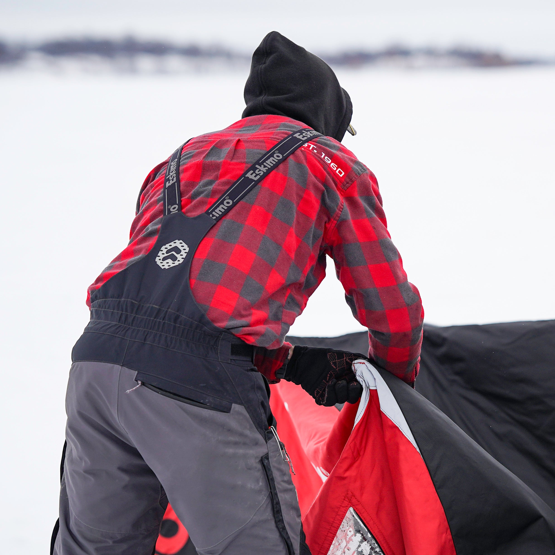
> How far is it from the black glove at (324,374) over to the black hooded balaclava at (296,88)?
0.66 metres
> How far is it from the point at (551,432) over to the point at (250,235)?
1.20 metres
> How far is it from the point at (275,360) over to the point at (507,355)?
0.96 metres
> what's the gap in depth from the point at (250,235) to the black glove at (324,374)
0.30 metres
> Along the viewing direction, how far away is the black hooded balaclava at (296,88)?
1.92 metres
